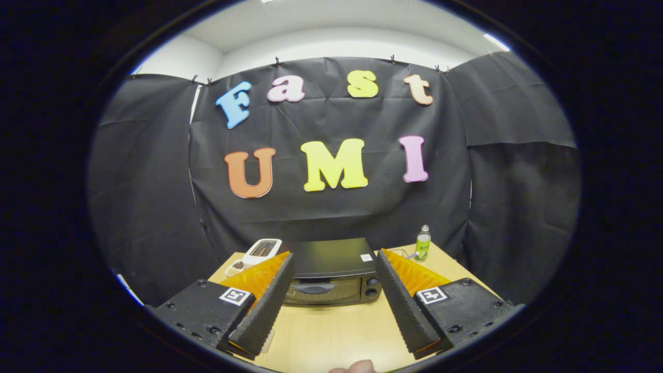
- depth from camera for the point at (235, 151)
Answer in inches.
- 35.0 in.
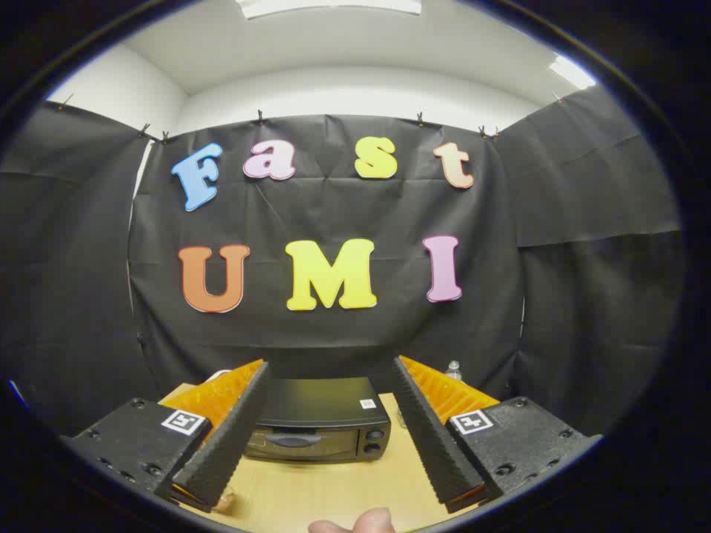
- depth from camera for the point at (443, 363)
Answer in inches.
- 36.1 in.
